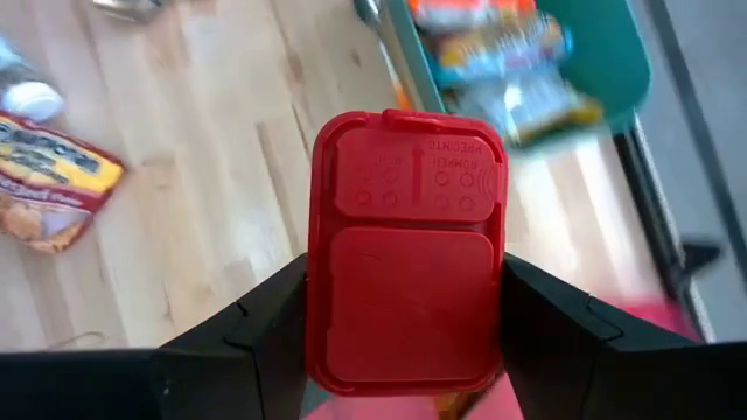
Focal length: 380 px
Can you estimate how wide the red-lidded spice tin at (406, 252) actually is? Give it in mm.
45 mm
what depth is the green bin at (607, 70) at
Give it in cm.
37.2 cm
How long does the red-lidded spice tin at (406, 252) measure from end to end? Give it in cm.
6.4 cm
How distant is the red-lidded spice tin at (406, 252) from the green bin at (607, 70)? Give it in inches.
15.5 in
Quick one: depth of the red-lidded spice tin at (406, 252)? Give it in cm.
8.5 cm
